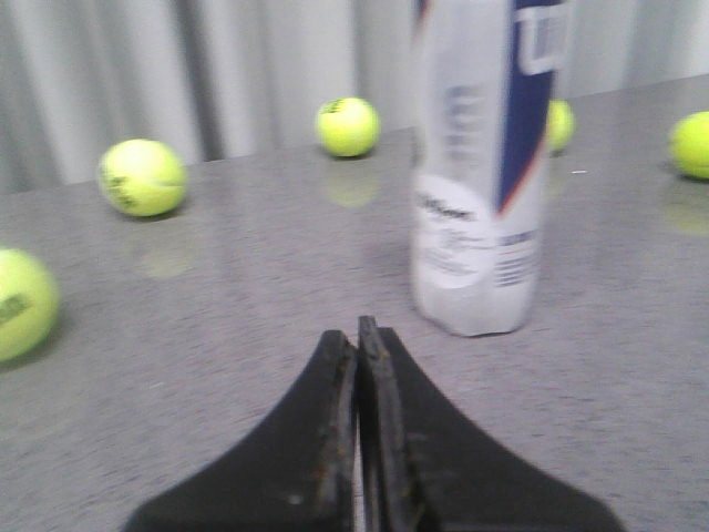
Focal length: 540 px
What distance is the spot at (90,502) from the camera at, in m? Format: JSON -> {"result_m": 0.241}
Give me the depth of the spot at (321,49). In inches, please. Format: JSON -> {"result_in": 25.6}
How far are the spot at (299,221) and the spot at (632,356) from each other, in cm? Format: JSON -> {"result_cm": 28.0}
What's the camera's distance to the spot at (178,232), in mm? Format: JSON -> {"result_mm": 470}
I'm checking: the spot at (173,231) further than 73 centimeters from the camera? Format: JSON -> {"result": false}
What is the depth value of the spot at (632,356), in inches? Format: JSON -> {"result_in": 12.2}
